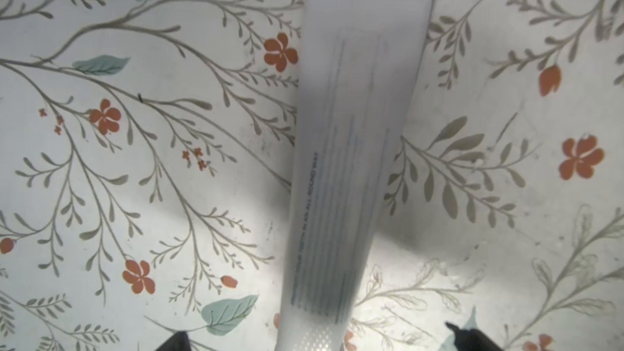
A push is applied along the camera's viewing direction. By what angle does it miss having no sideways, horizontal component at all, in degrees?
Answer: 12 degrees
